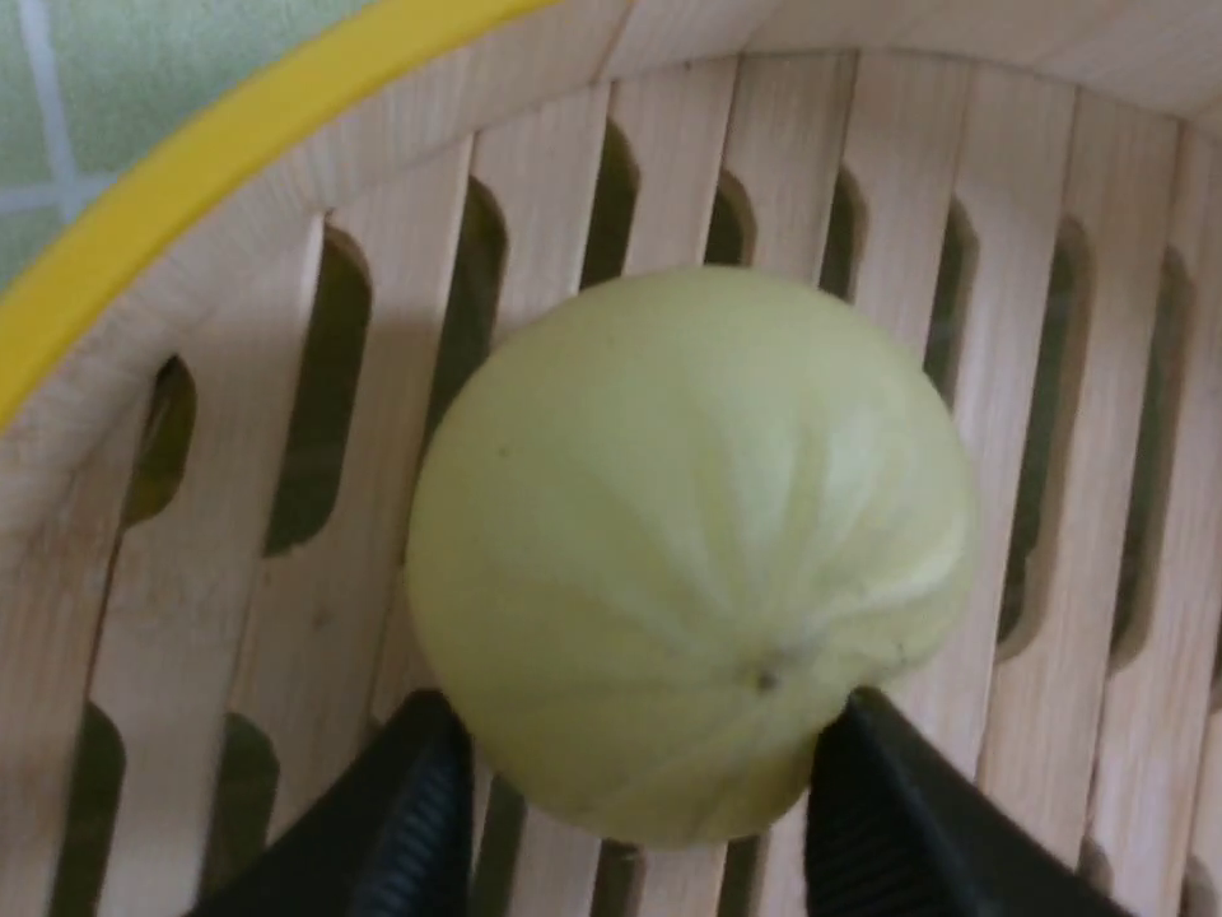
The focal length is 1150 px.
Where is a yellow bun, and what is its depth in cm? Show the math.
Location: (689, 547)
Opposite edges: (482, 753), (876, 326)
Size in pixels = √((876 - 482)² + (753 - 326)²) = 581 px
Physical size ≈ 5.5 cm
Depth = focal length × physical size / size in pixels = 1150 × 5.5 / 581 = 10.9 cm
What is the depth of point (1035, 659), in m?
0.152
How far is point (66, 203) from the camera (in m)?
0.140
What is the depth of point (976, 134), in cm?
15.1
